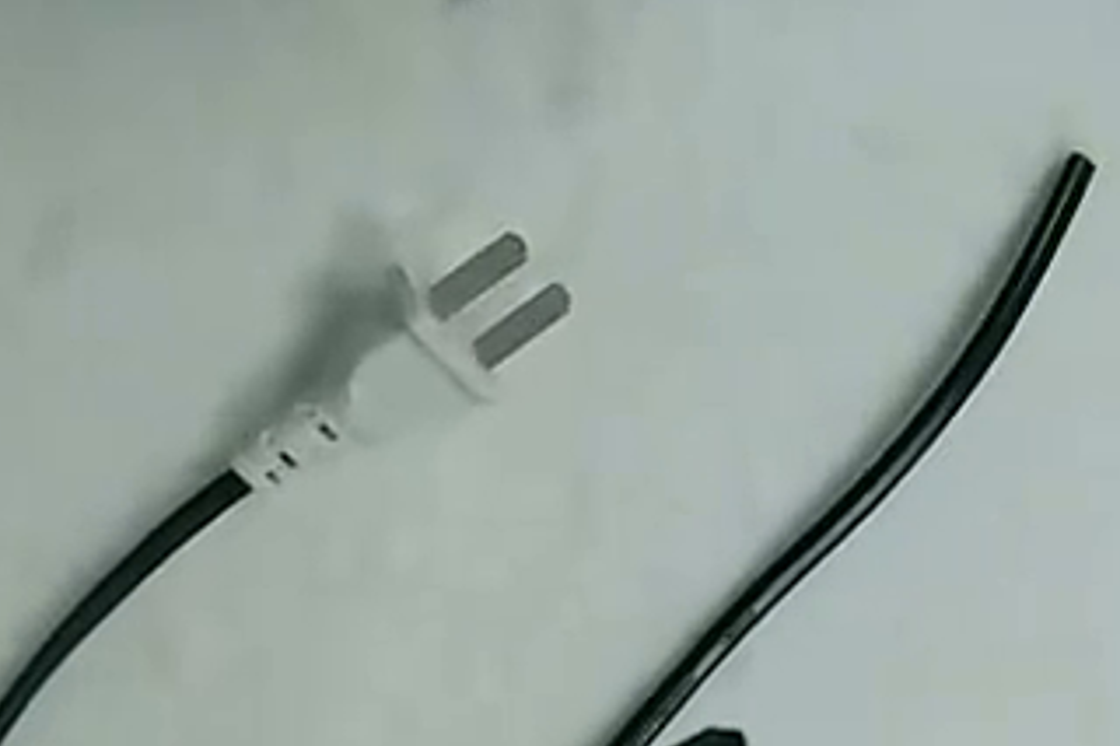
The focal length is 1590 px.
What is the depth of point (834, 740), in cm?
27.5
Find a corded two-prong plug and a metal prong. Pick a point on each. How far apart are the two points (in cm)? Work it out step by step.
Corded two-prong plug: at (418, 376), depth ≈ 23.1 cm
Metal prong: at (551, 302), depth ≈ 23.9 cm
Gap across the image ≈ 2.2 cm
Depth gap = 23.9 - 23.1 = 0.8 cm
Distance = sqrt(gap across the image^2 + depth gap^2) = sqrt(2.2^2 + 0.8^2) = 2.3 cm
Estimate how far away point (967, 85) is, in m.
0.258
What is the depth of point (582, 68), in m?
0.242
